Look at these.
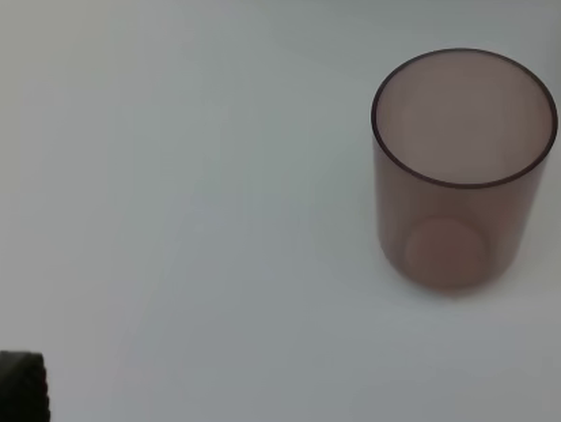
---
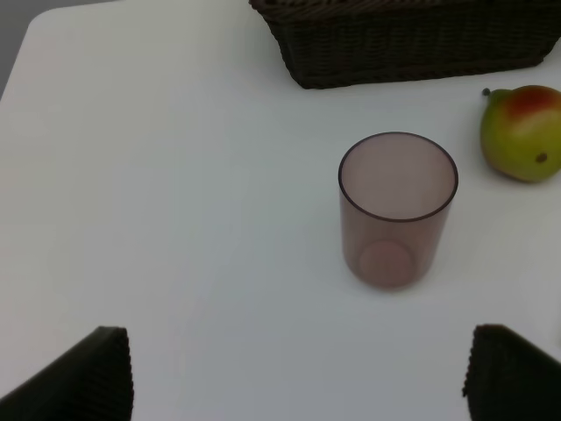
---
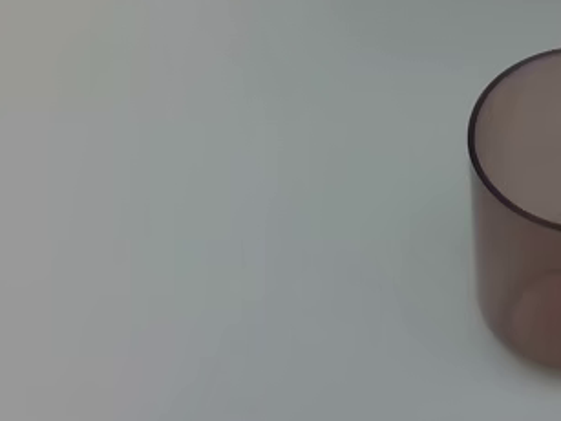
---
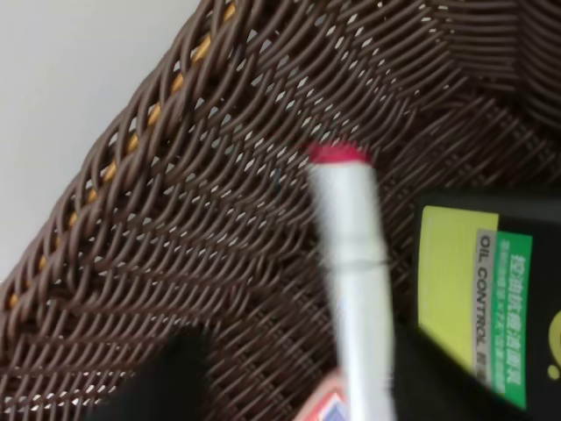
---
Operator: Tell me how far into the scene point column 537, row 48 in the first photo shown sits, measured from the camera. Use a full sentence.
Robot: The camera depth at point column 537, row 48 in the first photo shown is 0.424 metres.
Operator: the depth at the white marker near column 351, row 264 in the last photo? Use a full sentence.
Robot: The distance between the camera and the white marker near column 351, row 264 in the last photo comes out to 0.178 metres.
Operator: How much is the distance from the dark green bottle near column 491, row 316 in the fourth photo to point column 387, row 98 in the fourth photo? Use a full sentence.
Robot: Measured in 3D, the distance from the dark green bottle near column 491, row 316 in the fourth photo to point column 387, row 98 in the fourth photo is 0.080 metres.
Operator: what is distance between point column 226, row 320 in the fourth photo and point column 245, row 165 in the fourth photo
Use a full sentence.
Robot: distance from point column 226, row 320 in the fourth photo to point column 245, row 165 in the fourth photo is roughly 0.083 metres
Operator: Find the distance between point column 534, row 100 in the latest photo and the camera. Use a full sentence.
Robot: The range from the camera to point column 534, row 100 in the latest photo is 0.170 metres.
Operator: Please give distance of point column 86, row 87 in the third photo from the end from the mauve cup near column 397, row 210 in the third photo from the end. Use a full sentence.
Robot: The vector from point column 86, row 87 in the third photo from the end to the mauve cup near column 397, row 210 in the third photo from the end has a length of 0.323 metres.
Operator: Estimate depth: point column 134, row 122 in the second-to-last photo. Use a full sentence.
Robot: Seen from the camera, point column 134, row 122 in the second-to-last photo lies at a depth of 0.442 metres.
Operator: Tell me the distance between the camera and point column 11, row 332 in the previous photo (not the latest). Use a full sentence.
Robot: Point column 11, row 332 in the previous photo (not the latest) sits 0.392 metres from the camera.
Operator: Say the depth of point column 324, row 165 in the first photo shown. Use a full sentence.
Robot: The z-distance from the camera to point column 324, row 165 in the first photo shown is 0.400 metres.
